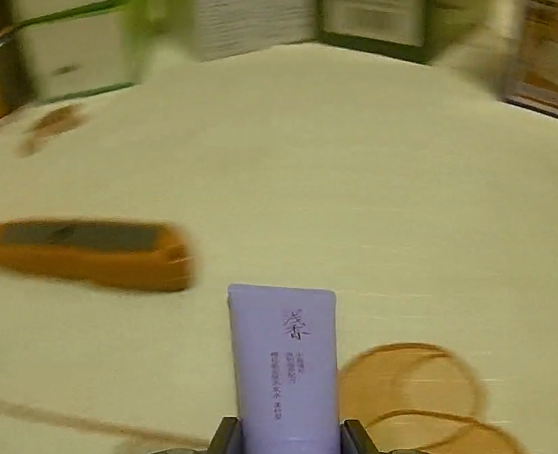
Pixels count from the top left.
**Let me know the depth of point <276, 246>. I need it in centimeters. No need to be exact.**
24 cm.

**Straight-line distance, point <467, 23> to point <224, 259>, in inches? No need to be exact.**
17 in.

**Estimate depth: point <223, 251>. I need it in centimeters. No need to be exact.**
24 cm.

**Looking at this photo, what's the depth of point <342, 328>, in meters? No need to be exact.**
0.20 m.

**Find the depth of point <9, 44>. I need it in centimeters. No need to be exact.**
39 cm.

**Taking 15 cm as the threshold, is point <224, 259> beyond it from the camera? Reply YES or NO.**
YES.

